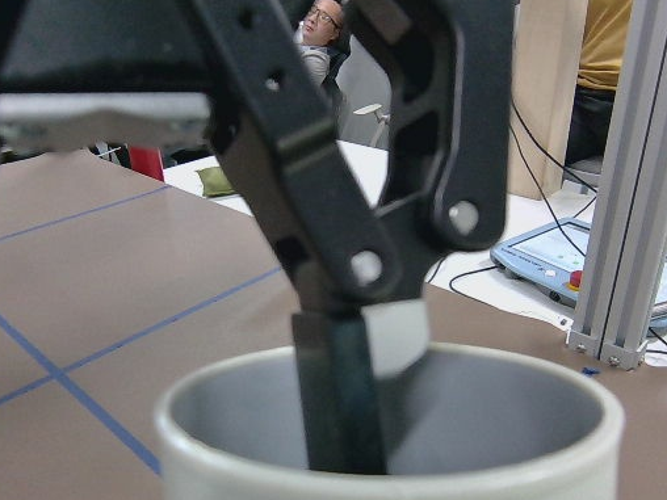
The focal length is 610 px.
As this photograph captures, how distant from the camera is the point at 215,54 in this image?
91mm

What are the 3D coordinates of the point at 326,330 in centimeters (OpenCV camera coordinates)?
(-0.1, 1.5, 11.3)

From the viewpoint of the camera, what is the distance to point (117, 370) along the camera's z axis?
61.5 cm

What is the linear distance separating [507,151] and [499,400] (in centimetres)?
6.4

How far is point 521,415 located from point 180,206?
935 millimetres

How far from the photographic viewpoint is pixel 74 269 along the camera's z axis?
82.4cm

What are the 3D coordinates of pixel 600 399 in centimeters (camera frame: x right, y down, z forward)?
(5.4, 3.1, 12.4)

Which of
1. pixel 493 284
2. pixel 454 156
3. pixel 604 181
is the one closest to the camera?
pixel 454 156

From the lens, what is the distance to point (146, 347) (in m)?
0.653

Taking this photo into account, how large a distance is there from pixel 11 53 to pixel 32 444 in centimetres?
52.7

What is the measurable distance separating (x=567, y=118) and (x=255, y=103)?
1.288 m

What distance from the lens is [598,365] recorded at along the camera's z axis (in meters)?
0.591

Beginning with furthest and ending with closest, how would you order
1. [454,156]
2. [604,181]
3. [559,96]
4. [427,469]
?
1. [559,96]
2. [604,181]
3. [427,469]
4. [454,156]

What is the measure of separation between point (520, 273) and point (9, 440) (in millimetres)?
720

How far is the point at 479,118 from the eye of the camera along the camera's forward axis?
117 mm

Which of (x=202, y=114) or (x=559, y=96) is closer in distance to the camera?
(x=202, y=114)

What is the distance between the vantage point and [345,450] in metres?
0.117

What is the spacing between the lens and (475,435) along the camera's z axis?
0.152 meters

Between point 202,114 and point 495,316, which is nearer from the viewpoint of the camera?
point 202,114

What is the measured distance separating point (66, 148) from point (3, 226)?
3.291 feet

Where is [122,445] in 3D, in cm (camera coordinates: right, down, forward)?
(-18.3, 17.0, 51.7)

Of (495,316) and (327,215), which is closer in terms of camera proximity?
(327,215)

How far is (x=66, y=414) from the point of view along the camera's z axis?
0.556m
